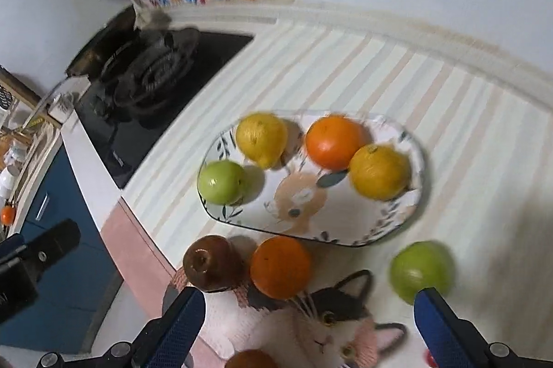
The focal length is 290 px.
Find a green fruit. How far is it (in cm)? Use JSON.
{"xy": [222, 183], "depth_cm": 30.7}
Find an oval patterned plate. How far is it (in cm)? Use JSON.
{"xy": [299, 199], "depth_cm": 32.6}
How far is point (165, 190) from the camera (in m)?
0.408
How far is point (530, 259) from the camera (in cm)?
23.3
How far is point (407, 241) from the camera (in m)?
0.283
